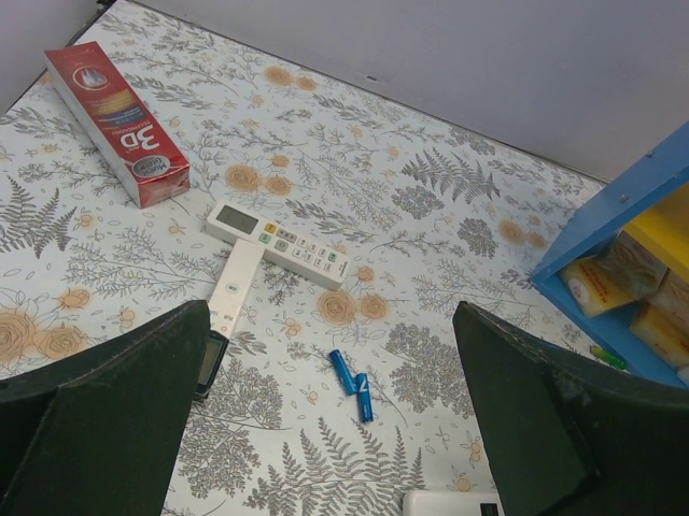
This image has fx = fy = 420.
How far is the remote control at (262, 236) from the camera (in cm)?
42.0
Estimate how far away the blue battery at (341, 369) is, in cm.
37.5
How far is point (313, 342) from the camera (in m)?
0.40
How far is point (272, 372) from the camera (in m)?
0.37
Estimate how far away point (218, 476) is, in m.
0.32
